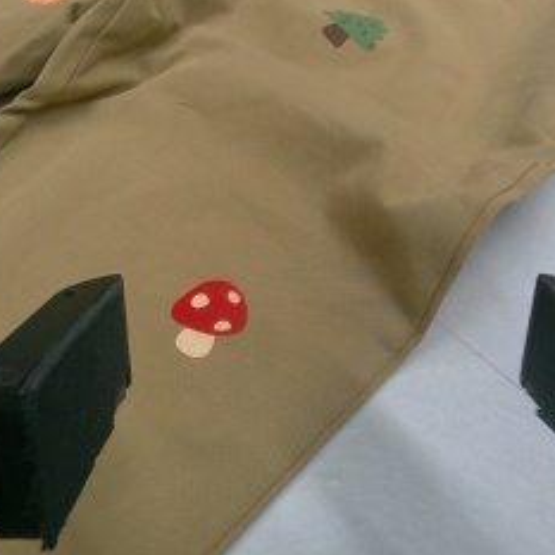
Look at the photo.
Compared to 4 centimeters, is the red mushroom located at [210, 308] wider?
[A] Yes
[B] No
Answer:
[B] No
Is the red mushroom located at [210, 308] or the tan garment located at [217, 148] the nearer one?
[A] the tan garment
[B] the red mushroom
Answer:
[B] the red mushroom
